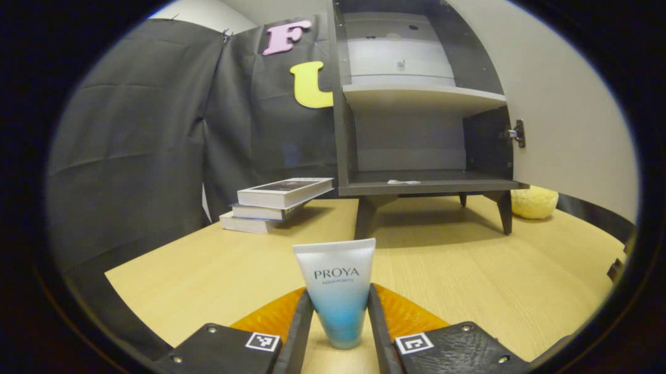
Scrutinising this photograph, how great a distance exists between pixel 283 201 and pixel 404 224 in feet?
1.03

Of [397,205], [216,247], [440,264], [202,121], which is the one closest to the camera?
[440,264]

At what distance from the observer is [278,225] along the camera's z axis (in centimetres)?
56.9

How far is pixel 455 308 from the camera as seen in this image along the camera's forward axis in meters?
0.17

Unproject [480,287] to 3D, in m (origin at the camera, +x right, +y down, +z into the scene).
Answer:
(0.216, 0.168, 0.196)

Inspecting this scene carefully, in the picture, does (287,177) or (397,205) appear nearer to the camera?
(397,205)

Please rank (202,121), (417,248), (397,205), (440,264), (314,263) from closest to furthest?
(314,263) < (440,264) < (417,248) < (397,205) < (202,121)

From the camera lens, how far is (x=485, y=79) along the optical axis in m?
0.32

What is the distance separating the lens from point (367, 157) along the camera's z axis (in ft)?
2.00

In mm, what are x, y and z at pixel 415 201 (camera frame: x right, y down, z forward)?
(303, 59, 688)

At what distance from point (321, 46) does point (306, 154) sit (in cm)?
69.2

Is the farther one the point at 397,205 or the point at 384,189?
the point at 397,205

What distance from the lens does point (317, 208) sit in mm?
738

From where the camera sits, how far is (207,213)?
943 mm

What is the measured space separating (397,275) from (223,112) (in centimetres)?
112.9

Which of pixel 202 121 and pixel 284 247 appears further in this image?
pixel 202 121

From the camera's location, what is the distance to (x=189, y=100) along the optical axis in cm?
76.4

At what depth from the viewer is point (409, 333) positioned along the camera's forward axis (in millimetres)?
70

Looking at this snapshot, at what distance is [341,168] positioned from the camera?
363mm

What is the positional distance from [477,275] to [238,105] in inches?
47.15

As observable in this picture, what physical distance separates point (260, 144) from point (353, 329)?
0.96 meters

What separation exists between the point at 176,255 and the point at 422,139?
2.607 ft

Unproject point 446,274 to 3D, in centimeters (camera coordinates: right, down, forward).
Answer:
(18.3, 15.9, 25.5)
